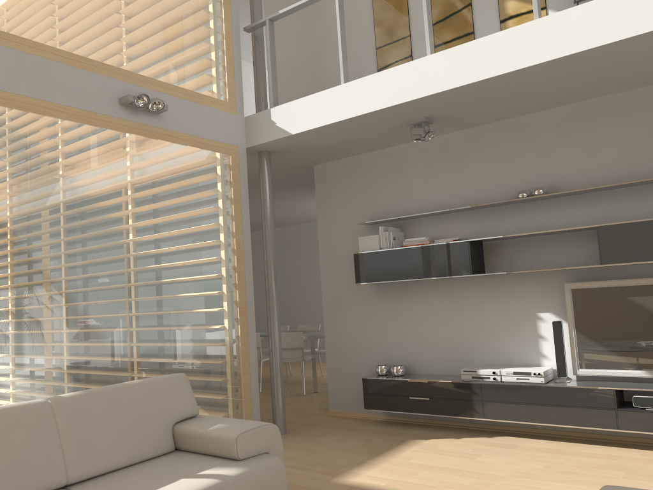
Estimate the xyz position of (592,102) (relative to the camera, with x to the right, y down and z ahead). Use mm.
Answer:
(2140, -1149, 4557)

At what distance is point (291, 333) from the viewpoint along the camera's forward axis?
739 cm

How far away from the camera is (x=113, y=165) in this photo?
4197 millimetres

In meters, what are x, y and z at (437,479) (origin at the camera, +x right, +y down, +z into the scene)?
(0.74, 1.56, 3.77)

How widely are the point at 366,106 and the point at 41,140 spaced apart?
240 cm

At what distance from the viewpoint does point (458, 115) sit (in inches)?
187

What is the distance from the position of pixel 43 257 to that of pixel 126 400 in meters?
1.22

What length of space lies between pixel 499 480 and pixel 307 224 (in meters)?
7.88

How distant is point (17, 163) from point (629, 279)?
4399mm

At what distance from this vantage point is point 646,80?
4.19 m

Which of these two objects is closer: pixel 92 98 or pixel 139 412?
pixel 139 412

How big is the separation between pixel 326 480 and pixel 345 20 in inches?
180

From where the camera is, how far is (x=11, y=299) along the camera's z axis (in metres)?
3.52

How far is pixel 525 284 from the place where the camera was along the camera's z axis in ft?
15.8

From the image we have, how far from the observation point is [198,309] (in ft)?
15.4

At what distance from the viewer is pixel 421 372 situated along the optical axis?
540 centimetres

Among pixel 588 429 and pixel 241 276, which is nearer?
pixel 588 429

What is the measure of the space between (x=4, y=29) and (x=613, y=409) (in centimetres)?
494

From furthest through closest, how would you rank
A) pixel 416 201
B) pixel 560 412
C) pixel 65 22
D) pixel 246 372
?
pixel 416 201 > pixel 246 372 > pixel 560 412 > pixel 65 22

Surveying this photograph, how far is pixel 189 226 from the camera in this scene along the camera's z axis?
471cm

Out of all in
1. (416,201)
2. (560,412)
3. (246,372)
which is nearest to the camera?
(560,412)

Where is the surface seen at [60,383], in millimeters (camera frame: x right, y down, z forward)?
(-1744, 911, 3714)

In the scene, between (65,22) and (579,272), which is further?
(579,272)
